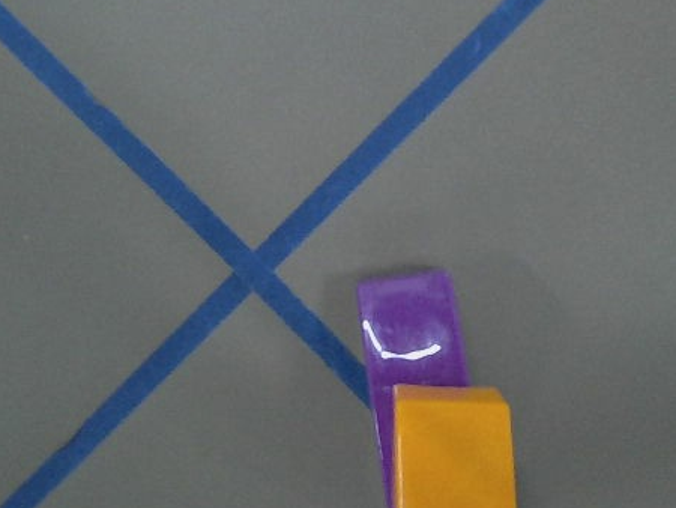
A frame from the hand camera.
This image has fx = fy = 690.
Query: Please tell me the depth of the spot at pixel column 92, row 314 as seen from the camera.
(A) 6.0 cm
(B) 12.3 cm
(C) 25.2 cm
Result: C
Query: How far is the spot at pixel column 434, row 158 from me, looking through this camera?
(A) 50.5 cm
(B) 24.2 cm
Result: B
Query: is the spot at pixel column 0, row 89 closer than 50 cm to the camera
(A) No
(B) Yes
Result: B
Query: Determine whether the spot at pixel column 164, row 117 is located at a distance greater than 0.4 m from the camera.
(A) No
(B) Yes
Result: A
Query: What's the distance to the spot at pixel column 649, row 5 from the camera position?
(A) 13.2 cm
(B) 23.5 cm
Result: B
